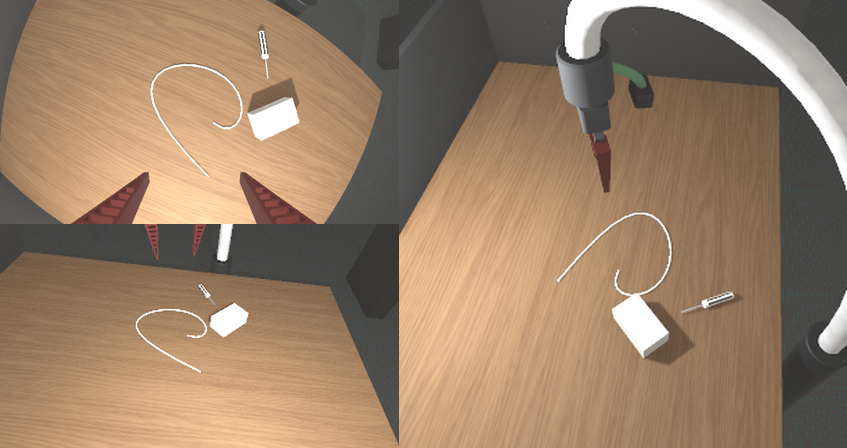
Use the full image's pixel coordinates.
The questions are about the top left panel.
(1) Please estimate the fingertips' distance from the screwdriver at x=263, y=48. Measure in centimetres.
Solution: roughly 35.5 cm
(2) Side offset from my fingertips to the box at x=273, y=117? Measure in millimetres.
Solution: right 170 mm
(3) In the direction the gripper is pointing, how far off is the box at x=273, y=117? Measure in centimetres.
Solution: roughly 23.4 cm
